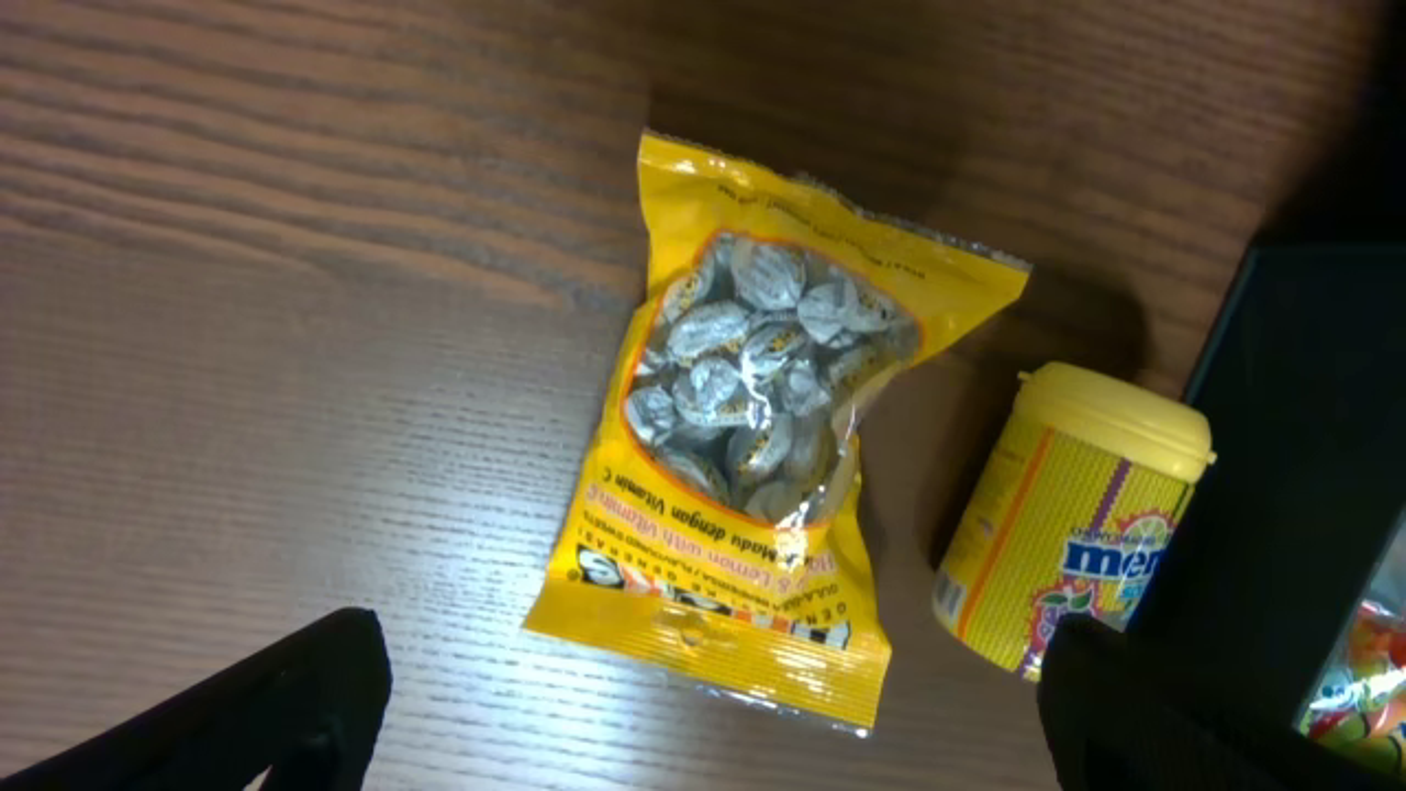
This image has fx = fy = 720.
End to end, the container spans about 9.2 cm.
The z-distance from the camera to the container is 20.3 cm.
